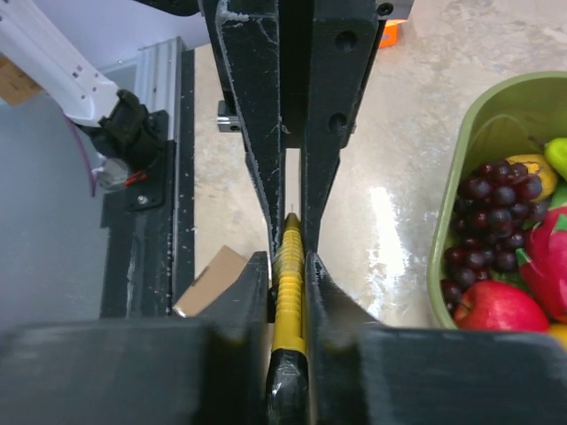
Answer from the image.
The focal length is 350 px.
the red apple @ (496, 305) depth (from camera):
31 cm.
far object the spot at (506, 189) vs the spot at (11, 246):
The spot at (11, 246).
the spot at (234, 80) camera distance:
13 cm.
